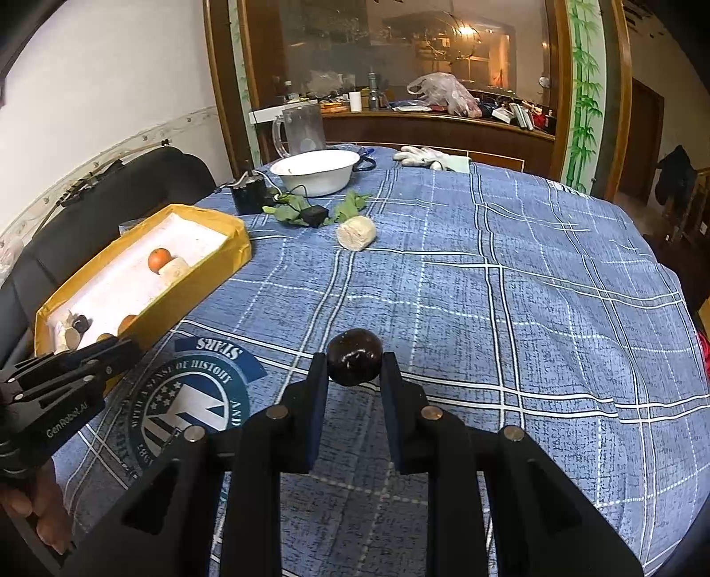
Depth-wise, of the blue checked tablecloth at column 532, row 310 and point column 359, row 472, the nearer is point column 359, row 472.
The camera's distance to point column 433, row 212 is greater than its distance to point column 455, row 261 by 8 cm.
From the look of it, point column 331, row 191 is 42 cm from the camera.
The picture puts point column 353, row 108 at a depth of 83 cm.
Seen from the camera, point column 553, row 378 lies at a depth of 16 cm.
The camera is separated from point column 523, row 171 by 72 cm.
